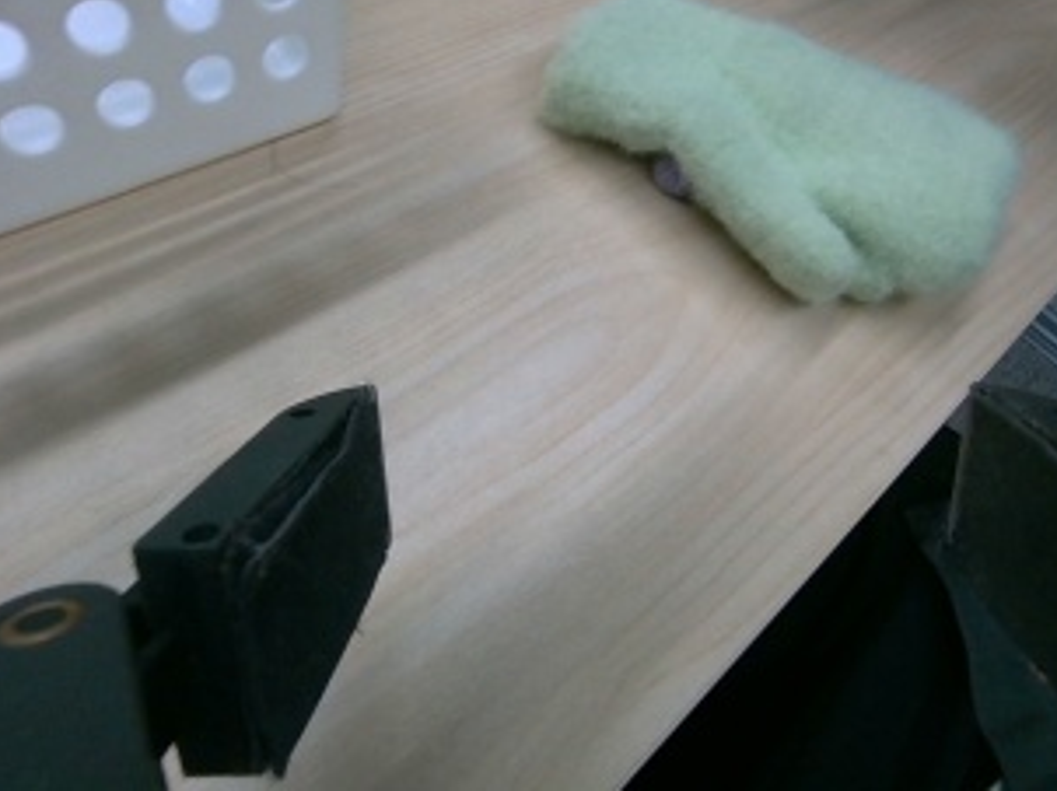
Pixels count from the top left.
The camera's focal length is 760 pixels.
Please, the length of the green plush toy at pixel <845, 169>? Approximately 109 mm.
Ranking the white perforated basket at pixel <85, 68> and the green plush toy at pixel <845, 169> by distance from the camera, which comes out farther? The green plush toy, I'd say.
